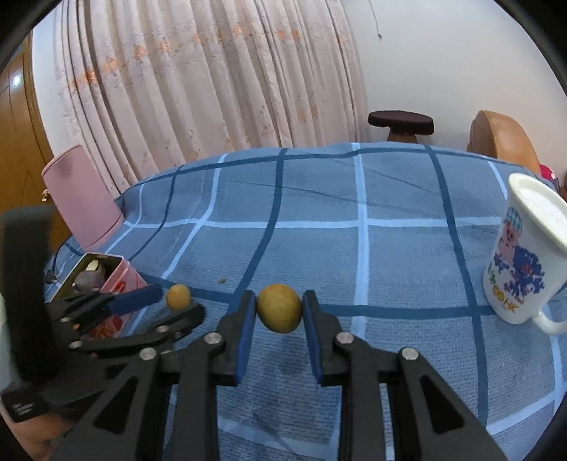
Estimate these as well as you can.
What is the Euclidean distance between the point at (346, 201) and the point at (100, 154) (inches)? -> 42.4 in.
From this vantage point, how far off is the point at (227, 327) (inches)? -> 3.4 in.
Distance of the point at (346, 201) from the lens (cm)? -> 23.9 cm.
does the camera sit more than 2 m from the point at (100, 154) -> No.
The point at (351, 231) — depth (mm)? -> 213 mm.
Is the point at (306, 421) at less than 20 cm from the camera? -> Yes.
